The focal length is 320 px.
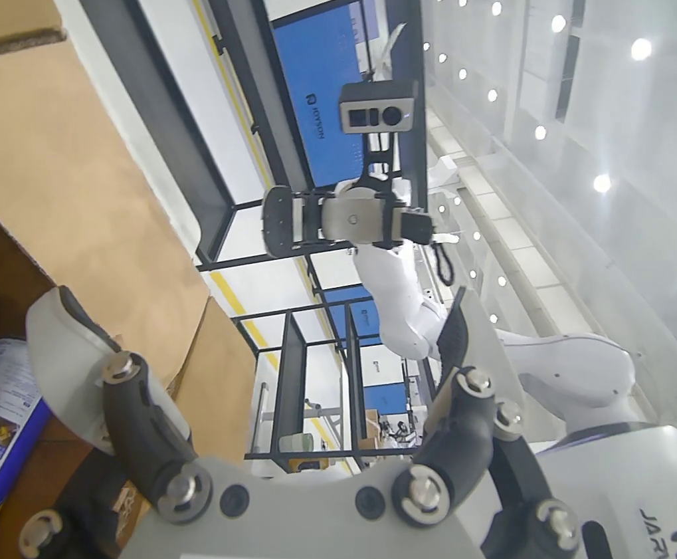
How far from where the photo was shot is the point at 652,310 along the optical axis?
4.332 meters

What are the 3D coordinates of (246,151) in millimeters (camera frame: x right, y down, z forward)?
(-842, -1185, 2845)

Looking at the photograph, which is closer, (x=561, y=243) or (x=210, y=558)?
(x=210, y=558)

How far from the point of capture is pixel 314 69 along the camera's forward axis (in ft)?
8.296

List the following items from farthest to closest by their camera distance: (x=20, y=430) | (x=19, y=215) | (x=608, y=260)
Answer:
(x=608, y=260) → (x=20, y=430) → (x=19, y=215)

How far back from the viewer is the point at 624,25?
3.317 m

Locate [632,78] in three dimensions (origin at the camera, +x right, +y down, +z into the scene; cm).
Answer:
(325.4, -220.5, 350.2)

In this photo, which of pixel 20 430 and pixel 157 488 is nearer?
pixel 157 488

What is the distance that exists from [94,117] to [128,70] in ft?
2.643

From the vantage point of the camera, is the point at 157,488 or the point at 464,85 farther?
the point at 464,85

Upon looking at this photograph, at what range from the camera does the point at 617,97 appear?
12.332 ft

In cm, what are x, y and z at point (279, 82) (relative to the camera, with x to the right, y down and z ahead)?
(-17.6, -59.6, 93.0)

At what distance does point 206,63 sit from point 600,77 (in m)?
4.516

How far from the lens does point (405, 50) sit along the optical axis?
2.241 feet

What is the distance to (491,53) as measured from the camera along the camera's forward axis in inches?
203.08

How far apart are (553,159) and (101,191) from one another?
619.4 cm

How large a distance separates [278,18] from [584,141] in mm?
4326

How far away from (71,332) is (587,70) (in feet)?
18.569

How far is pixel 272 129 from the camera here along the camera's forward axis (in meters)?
0.722

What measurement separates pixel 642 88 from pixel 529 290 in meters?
3.054

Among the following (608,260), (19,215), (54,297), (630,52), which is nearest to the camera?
(54,297)

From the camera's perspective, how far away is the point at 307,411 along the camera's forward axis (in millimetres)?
1971

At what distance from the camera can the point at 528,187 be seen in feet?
18.129
